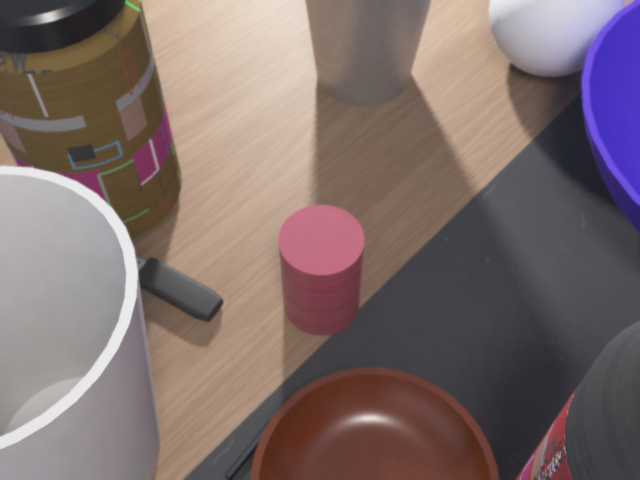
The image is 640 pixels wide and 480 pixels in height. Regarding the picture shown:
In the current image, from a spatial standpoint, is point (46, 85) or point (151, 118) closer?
point (46, 85)

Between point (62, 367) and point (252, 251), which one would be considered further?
point (252, 251)

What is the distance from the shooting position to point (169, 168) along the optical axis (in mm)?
340

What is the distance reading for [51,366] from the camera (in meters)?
0.299

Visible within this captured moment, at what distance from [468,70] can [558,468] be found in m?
0.269

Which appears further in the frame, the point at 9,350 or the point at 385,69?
the point at 385,69

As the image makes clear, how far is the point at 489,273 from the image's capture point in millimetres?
340

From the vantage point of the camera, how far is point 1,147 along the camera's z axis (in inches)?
15.17

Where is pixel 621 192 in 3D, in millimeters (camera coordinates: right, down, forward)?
(117, -18, 297)

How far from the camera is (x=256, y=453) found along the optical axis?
0.904ft

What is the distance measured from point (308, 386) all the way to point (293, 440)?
21mm

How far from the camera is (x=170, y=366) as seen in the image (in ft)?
1.037

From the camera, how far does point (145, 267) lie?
33.5cm

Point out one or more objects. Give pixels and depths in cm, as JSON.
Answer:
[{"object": "cylinder", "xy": [321, 268], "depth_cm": 28.5}]

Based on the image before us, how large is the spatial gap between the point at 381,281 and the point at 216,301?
73mm

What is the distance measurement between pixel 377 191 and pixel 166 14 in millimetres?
175

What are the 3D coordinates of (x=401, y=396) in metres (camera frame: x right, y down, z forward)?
(0.031, 0.060, 0.295)

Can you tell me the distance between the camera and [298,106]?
1.317ft
